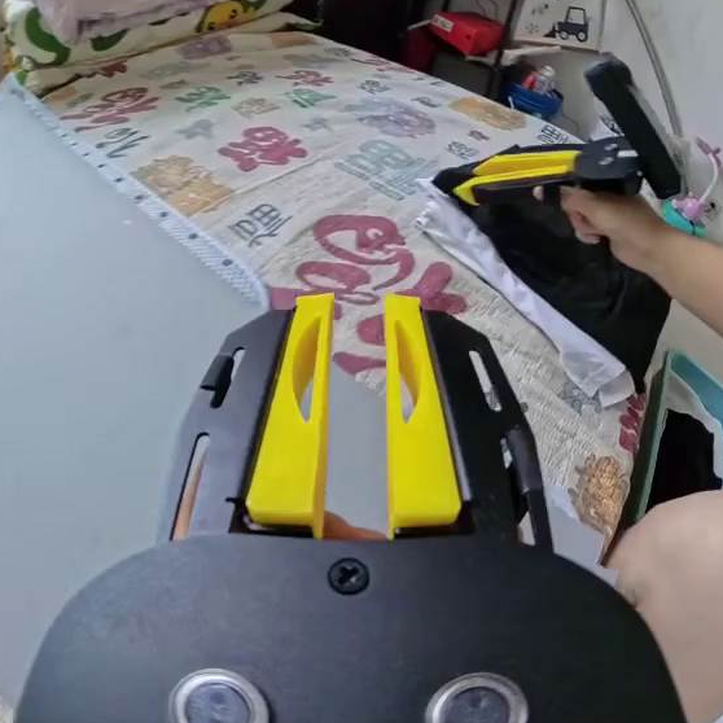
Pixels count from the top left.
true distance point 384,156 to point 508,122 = 608 millimeters
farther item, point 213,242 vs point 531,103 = point 531,103
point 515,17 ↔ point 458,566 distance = 2556 millimeters
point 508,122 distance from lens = 995 millimeters
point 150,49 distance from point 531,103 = 2167 millimeters
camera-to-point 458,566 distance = 55 millimeters
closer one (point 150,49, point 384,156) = point 384,156
